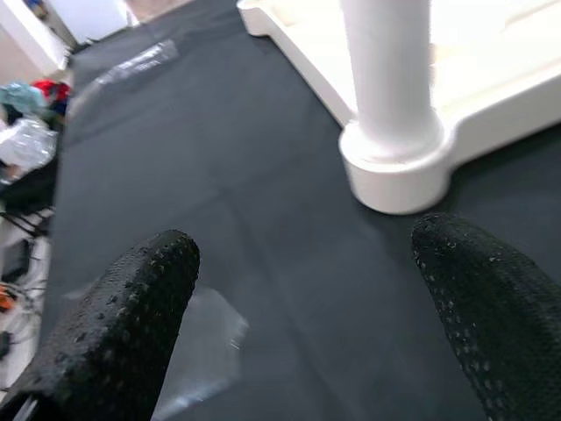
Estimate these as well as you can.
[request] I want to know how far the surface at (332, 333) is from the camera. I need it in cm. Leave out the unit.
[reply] 16.4
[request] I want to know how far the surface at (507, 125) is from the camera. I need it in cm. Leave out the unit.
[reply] 18.4
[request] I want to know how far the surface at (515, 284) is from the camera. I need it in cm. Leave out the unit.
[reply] 6.5
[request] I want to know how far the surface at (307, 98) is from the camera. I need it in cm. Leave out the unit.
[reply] 30.2
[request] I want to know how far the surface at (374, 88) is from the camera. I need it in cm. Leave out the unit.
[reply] 14.8
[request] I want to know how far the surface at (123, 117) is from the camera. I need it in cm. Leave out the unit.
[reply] 39.3
